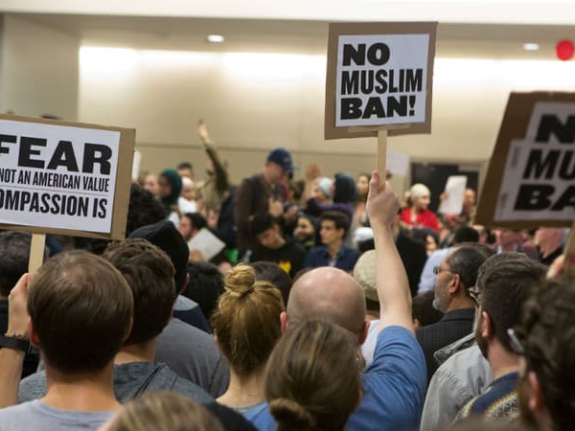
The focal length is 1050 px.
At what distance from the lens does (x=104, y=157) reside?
152 inches

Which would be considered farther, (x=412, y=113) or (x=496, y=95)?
(x=496, y=95)

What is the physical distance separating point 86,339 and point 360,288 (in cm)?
96

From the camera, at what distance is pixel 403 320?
3.01m

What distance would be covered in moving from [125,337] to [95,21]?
1206 cm

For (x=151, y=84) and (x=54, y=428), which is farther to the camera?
(x=151, y=84)

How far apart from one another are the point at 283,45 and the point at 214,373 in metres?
12.8

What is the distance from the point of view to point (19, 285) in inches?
125

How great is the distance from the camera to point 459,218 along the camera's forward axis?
1364cm

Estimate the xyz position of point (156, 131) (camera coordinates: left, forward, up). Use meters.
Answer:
(2.20, 17.69, 1.41)

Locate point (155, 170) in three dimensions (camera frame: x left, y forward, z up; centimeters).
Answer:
(222, 1771, 75)

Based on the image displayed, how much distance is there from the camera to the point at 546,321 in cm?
183

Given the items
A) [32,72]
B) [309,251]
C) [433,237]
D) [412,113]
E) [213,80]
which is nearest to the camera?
[412,113]

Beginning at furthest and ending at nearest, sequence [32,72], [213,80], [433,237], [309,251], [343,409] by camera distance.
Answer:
[213,80]
[32,72]
[433,237]
[309,251]
[343,409]

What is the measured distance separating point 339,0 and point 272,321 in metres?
10.5

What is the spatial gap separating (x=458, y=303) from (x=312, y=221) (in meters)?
5.40

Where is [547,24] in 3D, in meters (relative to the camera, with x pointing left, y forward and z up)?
(-3.20, 12.81, 2.35)

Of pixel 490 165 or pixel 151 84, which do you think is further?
pixel 151 84

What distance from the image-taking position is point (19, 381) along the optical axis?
121 inches

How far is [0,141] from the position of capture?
3.88m

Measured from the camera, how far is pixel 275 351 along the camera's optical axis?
2308 mm

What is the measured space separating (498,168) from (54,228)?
75.0 inches

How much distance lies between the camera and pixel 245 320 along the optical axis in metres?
3.01
